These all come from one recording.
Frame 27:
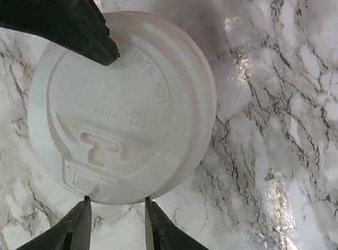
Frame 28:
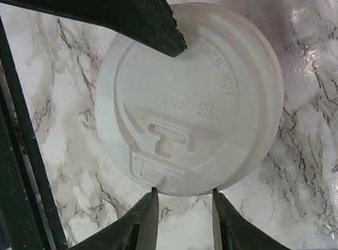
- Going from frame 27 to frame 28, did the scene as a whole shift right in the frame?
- Yes
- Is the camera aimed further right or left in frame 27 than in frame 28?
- Right
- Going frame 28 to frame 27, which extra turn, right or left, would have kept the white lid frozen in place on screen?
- Left
